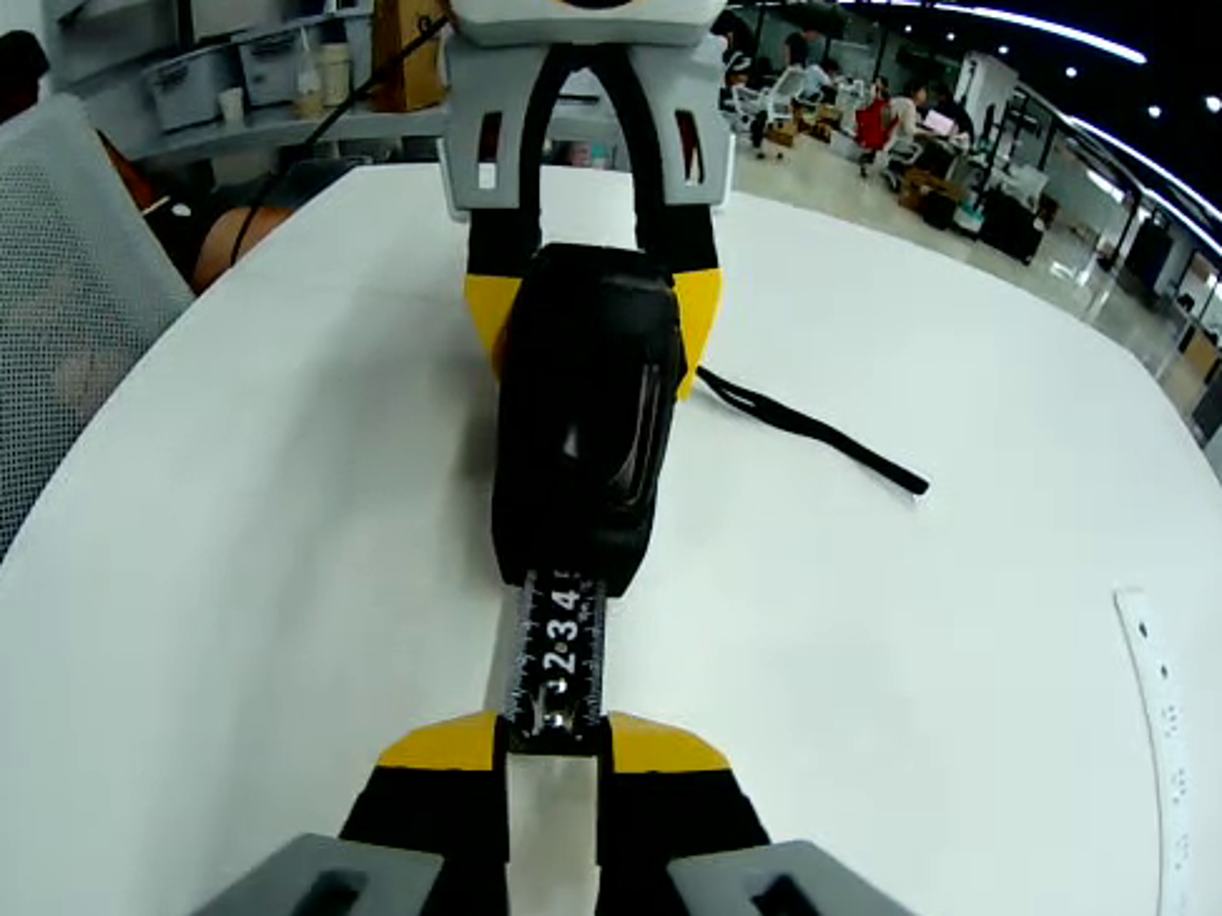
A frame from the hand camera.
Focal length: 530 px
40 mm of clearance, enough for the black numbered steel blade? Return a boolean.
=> true
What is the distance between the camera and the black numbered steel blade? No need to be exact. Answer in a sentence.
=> Relative to the camera, the black numbered steel blade sits at a depth of 118 mm.
